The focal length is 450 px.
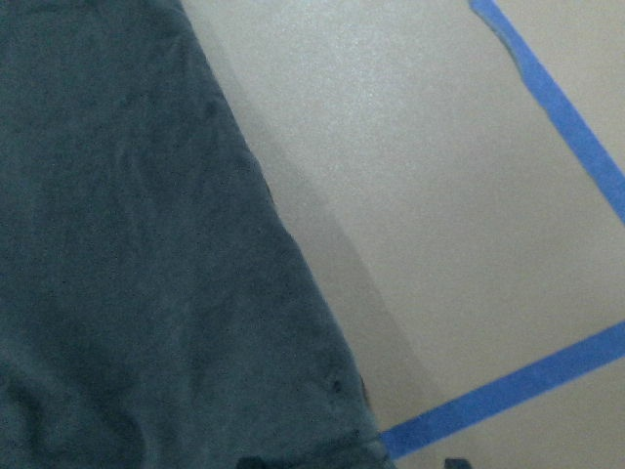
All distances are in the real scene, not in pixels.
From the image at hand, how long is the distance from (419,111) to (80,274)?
164 millimetres

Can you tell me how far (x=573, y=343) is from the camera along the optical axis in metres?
0.155

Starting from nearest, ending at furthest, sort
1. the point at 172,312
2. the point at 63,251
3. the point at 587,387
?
the point at 587,387
the point at 172,312
the point at 63,251

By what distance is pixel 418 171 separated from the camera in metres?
0.182

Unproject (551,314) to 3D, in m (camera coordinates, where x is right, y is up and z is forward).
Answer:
(0.084, -0.029, 0.159)

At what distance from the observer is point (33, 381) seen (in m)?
0.186

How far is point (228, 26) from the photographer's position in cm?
22.2

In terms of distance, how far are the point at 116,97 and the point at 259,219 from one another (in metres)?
0.102

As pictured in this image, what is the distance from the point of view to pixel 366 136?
0.628 ft

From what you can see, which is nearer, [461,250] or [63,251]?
[461,250]

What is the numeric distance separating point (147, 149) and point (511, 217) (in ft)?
0.524

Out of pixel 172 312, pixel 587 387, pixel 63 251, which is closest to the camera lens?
pixel 587 387

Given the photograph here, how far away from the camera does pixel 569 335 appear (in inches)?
6.15

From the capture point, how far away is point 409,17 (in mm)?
201

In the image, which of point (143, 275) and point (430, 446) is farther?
point (143, 275)

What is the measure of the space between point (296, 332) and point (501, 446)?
0.080 metres

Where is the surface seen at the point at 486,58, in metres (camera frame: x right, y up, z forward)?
(0.072, 0.073, 0.188)

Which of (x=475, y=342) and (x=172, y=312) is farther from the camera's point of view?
(x=172, y=312)

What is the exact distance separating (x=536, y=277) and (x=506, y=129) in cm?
5.9

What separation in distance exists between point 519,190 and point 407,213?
0.139ft

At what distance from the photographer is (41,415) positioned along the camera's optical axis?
18.1 centimetres

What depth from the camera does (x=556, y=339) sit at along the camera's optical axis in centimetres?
15.7

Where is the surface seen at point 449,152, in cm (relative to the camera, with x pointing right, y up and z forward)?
(5.5, 3.2, 18.1)
